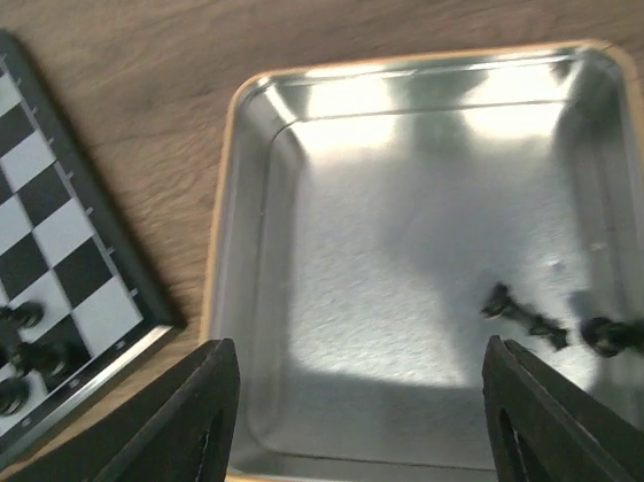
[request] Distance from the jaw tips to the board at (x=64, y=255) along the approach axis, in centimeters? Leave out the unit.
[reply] 15.2
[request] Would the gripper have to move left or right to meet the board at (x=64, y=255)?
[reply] left
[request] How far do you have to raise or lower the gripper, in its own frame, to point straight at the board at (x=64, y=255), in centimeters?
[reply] down: 6.6
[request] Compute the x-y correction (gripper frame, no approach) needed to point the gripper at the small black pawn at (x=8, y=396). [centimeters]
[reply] left: 18.5, down: 12.0
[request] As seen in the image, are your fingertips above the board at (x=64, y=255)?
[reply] no
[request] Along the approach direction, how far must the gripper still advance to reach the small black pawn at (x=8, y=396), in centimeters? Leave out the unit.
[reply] 9.6
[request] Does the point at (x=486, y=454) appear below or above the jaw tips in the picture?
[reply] below
